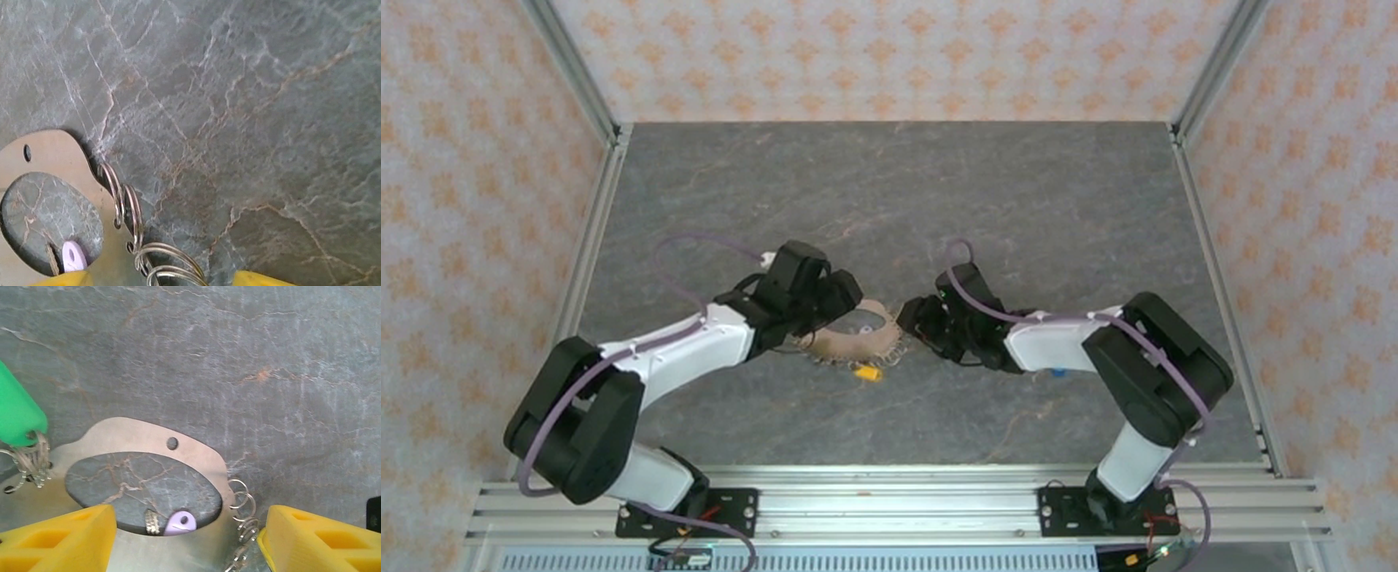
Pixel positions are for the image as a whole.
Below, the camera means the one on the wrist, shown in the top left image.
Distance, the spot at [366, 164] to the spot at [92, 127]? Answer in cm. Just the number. 9.2
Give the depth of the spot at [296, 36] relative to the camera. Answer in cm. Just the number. 7.6
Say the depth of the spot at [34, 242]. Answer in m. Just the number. 0.177
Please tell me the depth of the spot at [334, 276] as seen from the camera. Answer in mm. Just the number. 77
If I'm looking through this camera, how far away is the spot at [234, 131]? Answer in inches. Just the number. 3.5
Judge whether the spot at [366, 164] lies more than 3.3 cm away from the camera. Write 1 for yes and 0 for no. 1
